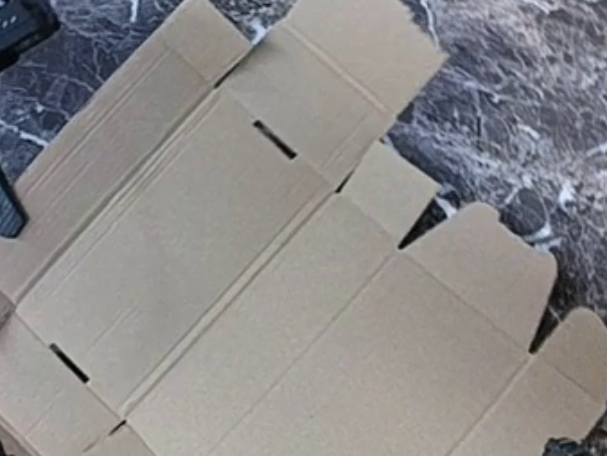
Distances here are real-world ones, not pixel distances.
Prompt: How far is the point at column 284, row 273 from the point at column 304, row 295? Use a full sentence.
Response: The real-world distance between the point at column 284, row 273 and the point at column 304, row 295 is approximately 0.7 inches.

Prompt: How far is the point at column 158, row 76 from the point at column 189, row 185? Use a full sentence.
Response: The real-world distance between the point at column 158, row 76 and the point at column 189, row 185 is approximately 2.6 inches.

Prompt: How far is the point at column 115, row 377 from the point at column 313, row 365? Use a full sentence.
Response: The real-world distance between the point at column 115, row 377 and the point at column 313, row 365 is approximately 4.4 inches.

